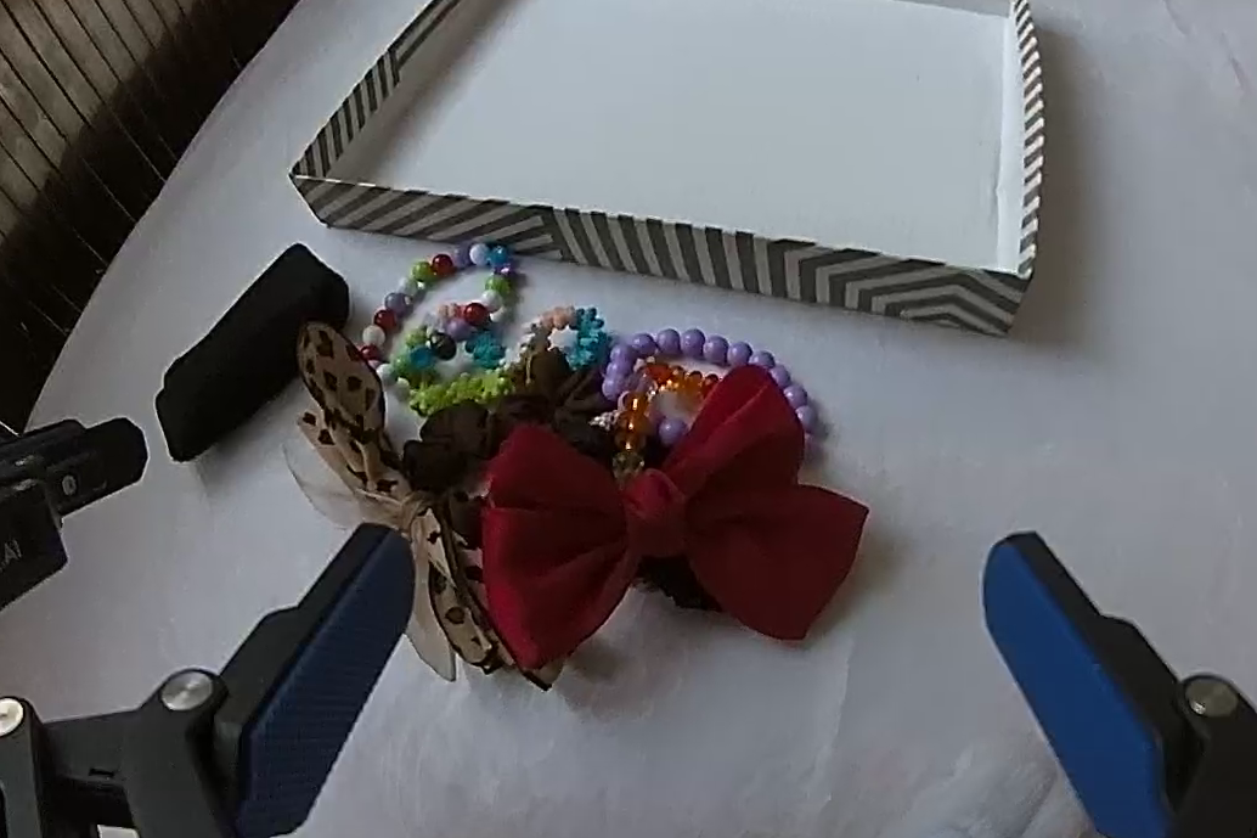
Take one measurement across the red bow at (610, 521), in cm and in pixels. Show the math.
Physical size: about 10.3 cm
Edge pixels: (481, 537), (840, 495)
Apparent size = sqrt((840 - 481)^2 + (537 - 495)^2) = 361 px
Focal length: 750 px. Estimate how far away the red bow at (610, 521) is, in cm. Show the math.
Distance from the camera = focal length * physical size / apparent size = 750 * 10.3 / 361 = 21.4 cm
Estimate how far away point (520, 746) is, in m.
0.202
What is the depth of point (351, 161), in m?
0.355
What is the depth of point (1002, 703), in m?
0.191
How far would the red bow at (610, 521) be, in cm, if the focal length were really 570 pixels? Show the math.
Distance from the camera = focal length * physical size / apparent size = 570 * 10.3 / 361 = 16.3 cm
